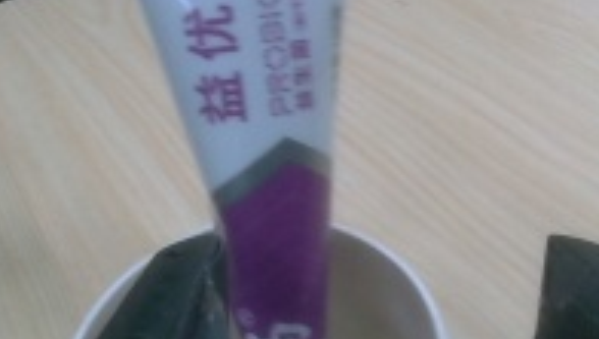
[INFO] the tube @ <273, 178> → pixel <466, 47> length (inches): 11.1
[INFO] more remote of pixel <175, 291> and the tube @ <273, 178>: tube @ <273, 178>
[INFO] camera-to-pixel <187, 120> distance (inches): 4.5
